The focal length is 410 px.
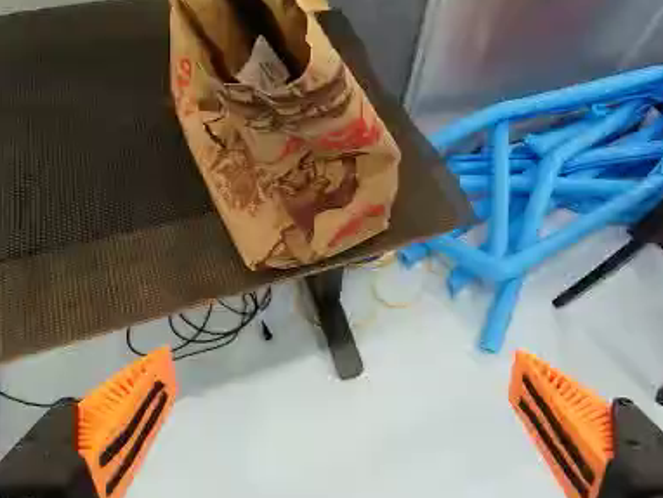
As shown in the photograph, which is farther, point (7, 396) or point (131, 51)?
point (7, 396)

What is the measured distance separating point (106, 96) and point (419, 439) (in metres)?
0.939

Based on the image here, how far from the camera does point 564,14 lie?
45.34 inches

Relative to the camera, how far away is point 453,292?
120.1cm

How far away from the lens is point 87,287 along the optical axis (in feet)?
1.498

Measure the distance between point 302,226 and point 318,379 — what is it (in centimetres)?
73.0

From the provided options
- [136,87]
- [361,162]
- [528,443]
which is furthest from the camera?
[528,443]

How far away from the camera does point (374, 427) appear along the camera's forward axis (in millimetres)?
989

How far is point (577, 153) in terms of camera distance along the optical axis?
4.288 ft

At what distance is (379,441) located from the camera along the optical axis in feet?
3.187

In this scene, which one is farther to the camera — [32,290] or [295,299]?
[295,299]

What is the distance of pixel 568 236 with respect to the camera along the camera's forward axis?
1114 mm

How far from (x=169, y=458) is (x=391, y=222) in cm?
79.9

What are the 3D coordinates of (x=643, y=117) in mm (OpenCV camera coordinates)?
(1115, -471, 1465)

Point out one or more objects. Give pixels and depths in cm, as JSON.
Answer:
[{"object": "paper bag", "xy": [294, 162], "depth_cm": 34.3}]

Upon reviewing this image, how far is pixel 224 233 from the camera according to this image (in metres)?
0.504

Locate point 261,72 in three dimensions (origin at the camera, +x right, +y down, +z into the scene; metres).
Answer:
(-0.049, -0.125, 0.303)

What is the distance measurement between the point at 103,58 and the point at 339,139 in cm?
53.9
